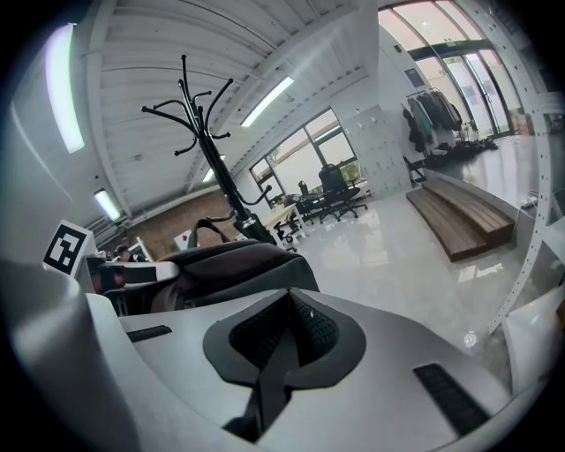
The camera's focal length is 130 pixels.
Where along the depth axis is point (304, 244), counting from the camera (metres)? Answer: Point (304, 244) sits about 2.53 metres away.
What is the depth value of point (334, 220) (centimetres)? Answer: Point (334, 220) sits about 283 centimetres away.
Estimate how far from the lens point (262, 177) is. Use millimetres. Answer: Depth: 4761 millimetres.
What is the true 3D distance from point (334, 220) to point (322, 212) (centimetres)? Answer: approx 69 centimetres
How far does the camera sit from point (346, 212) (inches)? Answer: 110 inches from the camera.
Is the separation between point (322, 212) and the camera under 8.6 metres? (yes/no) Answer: Yes.
